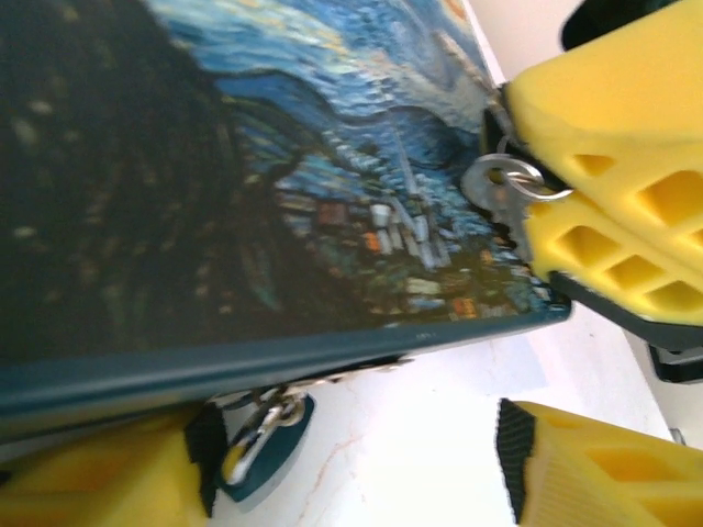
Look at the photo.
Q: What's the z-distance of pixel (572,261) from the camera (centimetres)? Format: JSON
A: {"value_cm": 9.0}
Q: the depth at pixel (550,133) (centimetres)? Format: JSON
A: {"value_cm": 7.2}
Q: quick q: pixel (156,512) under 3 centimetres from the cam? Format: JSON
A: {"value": false}
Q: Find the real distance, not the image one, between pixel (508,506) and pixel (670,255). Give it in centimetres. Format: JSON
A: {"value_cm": 15.9}
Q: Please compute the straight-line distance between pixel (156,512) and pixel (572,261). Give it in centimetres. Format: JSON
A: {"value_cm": 8.8}
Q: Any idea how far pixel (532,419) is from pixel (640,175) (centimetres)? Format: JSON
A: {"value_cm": 4.6}
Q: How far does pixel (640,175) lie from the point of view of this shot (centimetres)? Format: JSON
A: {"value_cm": 6.8}
